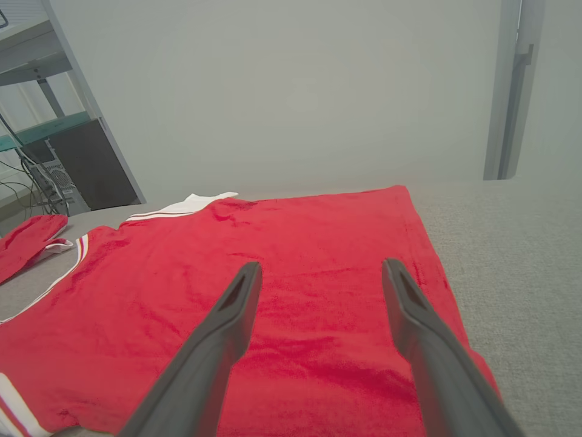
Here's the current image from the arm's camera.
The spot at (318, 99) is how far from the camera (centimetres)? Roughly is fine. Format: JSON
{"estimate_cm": 67}
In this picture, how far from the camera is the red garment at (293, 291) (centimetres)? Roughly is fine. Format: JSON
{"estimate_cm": 25}
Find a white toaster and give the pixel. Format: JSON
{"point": null}
